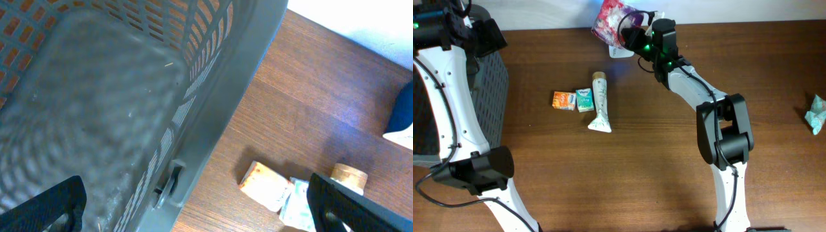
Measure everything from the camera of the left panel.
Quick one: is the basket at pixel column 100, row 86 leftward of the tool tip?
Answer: Yes.
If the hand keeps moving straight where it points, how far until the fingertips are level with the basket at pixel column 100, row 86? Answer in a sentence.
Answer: That'd be 27.6 centimeters.
